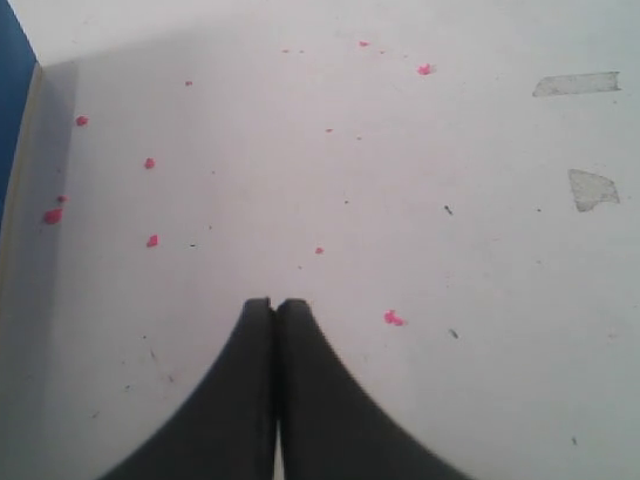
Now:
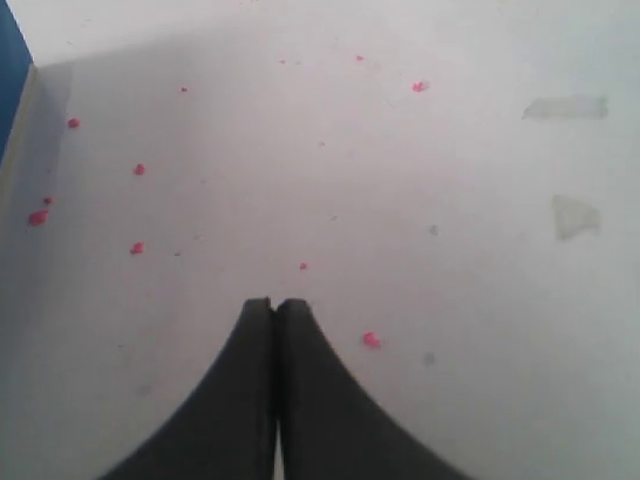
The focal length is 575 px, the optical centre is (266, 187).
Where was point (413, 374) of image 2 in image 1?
[434, 355]
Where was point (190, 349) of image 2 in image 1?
[209, 339]
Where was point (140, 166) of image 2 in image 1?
[149, 159]
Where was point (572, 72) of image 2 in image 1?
[581, 45]
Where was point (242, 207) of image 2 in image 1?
[253, 196]
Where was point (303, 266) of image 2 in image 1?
[318, 251]
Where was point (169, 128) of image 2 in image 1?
[177, 121]
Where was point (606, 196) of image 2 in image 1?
[621, 169]
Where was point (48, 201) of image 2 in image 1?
[62, 199]
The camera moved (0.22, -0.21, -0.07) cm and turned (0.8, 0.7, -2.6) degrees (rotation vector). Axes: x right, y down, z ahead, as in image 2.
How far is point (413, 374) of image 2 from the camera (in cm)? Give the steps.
Match in image 1: (434, 355)
Lens distortion: small
Corrected for the turn = (434, 355) rotated by (-0.8, -0.7, 2.6) degrees = (419, 370)
Disparity in x = 419 - 413 = 6 px, too small to triangulate
Depth by eye ≈ 24.1 cm
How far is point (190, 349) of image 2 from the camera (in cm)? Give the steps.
Match in image 1: (209, 339)
Lens distortion: small
Corrected for the turn = (209, 339) rotated by (-0.8, -0.7, 2.6) degrees = (195, 345)
Disparity in x = 195 - 190 = 5 px, too small to triangulate
Depth by eye ≈ 25.8 cm
